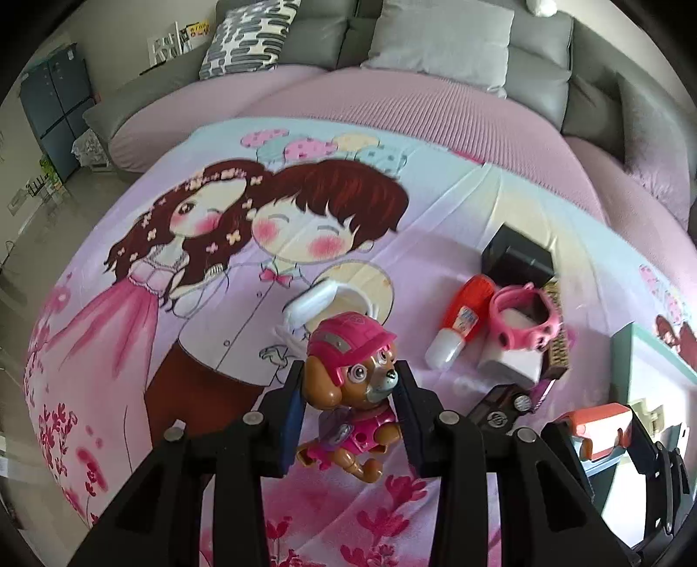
Give me the range from the camera to the printed cloth located at (x=196, y=314).
181 mm

How far is the surface at (x=215, y=213) beyond the surface at (x=557, y=278) as seen from the camera?
38 mm

I need the actual distance from the printed cloth located at (x=196, y=314) to the surface at (x=458, y=397), not the on-screen one.
196 mm

Between the surface at (x=215, y=213) and the surface at (x=156, y=211), what's the distance?
96 mm

The surface at (x=156, y=211) further away than the surface at (x=458, y=397)? Answer yes or no.
Yes

Which has the larger distance to the camera, the surface at (x=373, y=521) or the surface at (x=458, y=125)?
The surface at (x=458, y=125)

Distance, the surface at (x=458, y=125) to the surface at (x=373, y=521)?
512 mm

